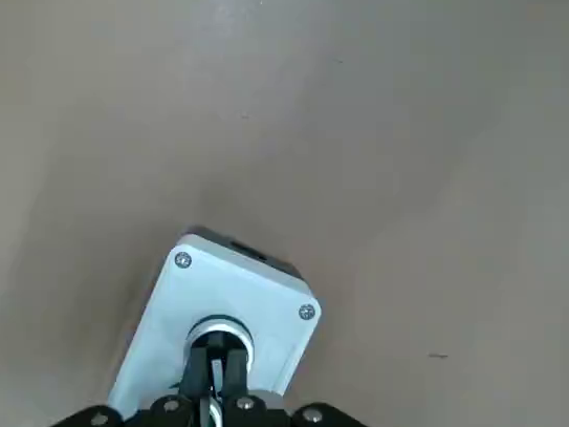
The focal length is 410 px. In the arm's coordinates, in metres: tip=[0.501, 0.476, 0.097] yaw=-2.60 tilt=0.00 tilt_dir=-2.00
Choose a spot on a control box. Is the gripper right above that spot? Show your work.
Control box: pixel (263, 304)
Where the gripper would land: (229, 301)
Gap right in the picture ≈ 0.017 m
Gap up in the picture ≈ 0.019 m
Picture right, in the arm's axes = (cos(yaw), sin(yaw)) = (cos(-2.60), sin(-2.60)) = (-0.857, -0.516)
Picture up, in the arm's axes = (-sin(yaw), cos(yaw)) = (0.516, -0.857)
Move = gap right * picture right + gap up * picture up = 0.017 * (-0.857, -0.516) + 0.019 * (0.516, -0.857) = (-0.005, -0.025) m
New position = tip + move = (0.501, 0.476) + (-0.005, -0.025) = (0.496, 0.451) m
Length of the move = sqrt((-0.005)^2 + (-0.025)^2) = 0.025 m
Lined up (within 0.02 m)? 0.025 >= 0.02, so no
